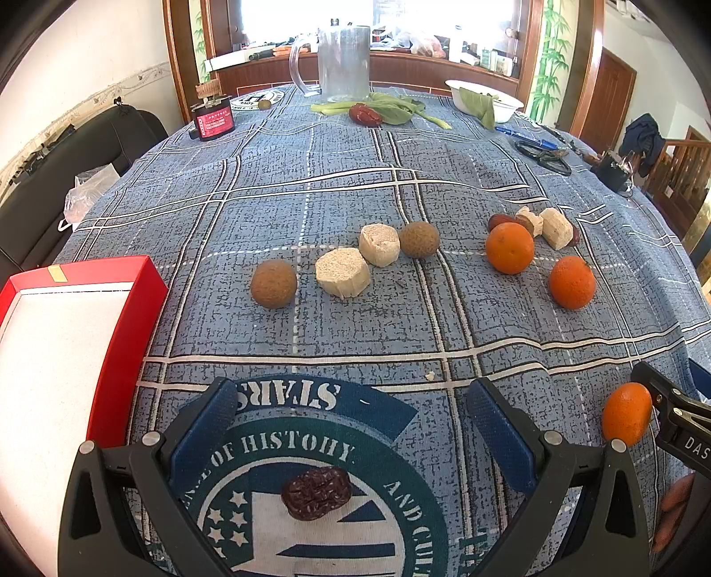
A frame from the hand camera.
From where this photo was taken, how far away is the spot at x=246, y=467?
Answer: 91 mm
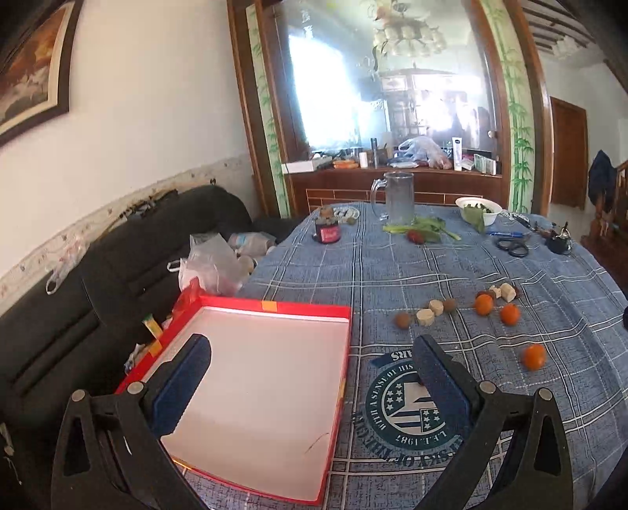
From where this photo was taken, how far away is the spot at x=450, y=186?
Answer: 955 mm
